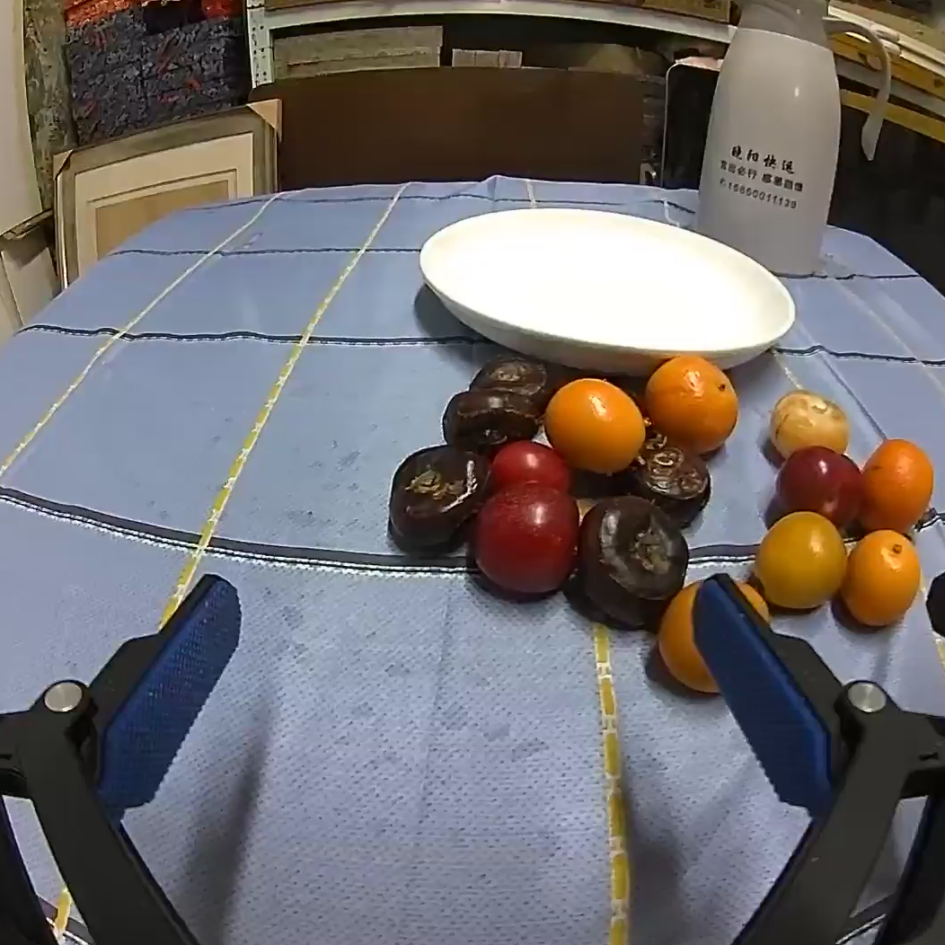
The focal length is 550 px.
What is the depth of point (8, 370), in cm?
31.8
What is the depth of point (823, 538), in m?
0.166
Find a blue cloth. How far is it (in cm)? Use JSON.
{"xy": [380, 810], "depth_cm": 12.9}
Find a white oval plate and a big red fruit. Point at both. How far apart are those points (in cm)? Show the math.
White oval plate: at (579, 287), depth ≈ 38.9 cm
Big red fruit: at (525, 534), depth ≈ 17.6 cm
Difference across the image ≈ 15.1 cm
Depth difference = 38.9 − 17.6 = 21.3 cm
Straight-line distance = √(difference across the image² + depth difference²) = √(15.1² + 21.3²) = 26.1 cm
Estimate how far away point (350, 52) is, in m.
1.036
